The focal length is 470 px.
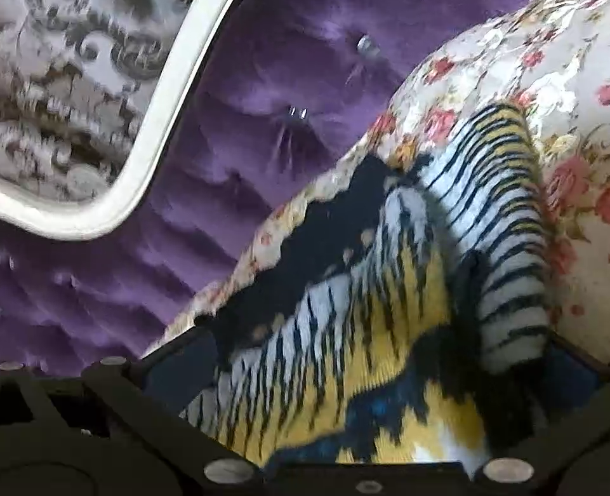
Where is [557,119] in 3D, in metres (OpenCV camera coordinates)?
(0.102, -0.052, 0.169)

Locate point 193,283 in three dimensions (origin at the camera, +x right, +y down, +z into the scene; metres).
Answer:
(-0.135, 0.043, 0.562)

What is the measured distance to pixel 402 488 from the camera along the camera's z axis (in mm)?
55

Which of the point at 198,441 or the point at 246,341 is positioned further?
the point at 246,341

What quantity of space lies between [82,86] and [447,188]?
1.423 ft

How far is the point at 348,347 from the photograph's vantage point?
175 millimetres

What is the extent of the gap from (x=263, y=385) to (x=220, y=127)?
0.852 ft

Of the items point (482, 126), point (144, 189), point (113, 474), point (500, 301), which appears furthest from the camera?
point (144, 189)

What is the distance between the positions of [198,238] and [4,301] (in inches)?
15.56

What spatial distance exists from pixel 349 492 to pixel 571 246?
11.4 cm

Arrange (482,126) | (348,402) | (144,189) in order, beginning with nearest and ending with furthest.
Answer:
(348,402) → (482,126) → (144,189)

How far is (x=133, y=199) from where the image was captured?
0.537m

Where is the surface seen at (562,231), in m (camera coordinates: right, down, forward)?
(0.084, -0.005, 0.138)

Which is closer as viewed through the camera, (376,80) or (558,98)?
(558,98)

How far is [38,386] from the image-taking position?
78 millimetres

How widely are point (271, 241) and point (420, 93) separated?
0.166 metres

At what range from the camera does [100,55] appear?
15.94 inches

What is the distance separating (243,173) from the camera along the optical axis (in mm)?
430

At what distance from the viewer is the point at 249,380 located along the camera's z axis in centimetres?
23.4

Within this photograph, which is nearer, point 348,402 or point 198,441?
point 198,441

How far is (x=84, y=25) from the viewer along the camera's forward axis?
376mm

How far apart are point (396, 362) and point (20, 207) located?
64.9 cm

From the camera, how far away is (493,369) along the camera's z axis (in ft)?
0.361
